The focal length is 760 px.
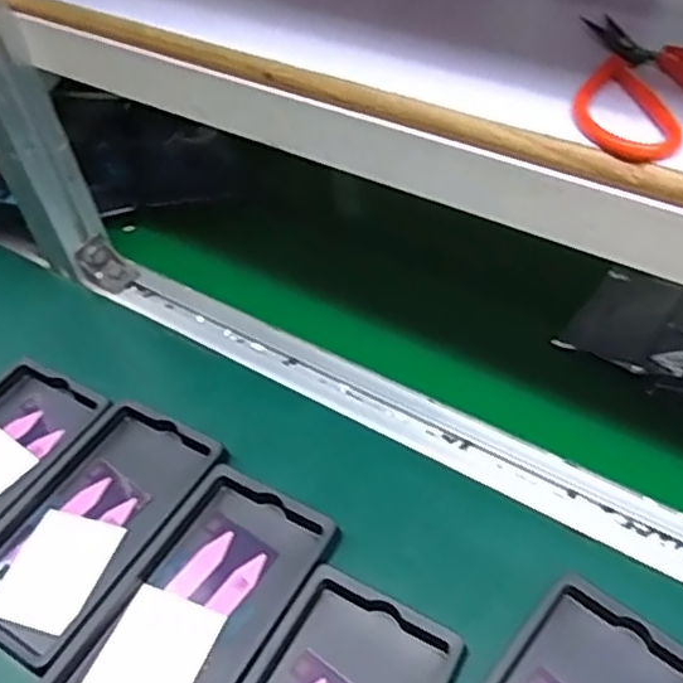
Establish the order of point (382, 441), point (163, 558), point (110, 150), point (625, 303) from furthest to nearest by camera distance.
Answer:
1. point (110, 150)
2. point (625, 303)
3. point (382, 441)
4. point (163, 558)

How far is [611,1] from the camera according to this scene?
1.492ft

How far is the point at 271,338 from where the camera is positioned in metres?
0.593

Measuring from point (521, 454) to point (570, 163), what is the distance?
0.734 feet

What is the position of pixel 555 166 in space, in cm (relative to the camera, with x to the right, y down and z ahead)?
(9.7, -7.9, 33.5)

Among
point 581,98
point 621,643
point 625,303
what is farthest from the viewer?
point 625,303

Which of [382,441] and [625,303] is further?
[625,303]

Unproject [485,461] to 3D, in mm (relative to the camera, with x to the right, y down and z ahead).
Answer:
(94, 78, 492)

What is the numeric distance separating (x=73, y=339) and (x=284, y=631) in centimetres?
30.0

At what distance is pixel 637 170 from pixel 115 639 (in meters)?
0.364

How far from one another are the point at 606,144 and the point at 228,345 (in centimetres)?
34.2

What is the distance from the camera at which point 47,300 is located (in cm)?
63.5

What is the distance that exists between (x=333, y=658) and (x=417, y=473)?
0.128 meters

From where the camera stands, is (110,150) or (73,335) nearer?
(73,335)

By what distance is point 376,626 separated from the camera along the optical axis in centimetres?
41.8

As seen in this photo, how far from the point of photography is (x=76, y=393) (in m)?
0.546

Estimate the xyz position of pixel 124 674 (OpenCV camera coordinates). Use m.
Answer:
(-0.116, 0.178, 0.418)

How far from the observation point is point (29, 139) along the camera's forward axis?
0.525 metres

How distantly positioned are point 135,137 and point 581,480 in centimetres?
51.6

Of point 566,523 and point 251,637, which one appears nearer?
point 251,637

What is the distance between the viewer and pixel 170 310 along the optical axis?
61.6cm

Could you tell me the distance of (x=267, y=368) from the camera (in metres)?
0.557

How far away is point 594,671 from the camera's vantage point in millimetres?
395
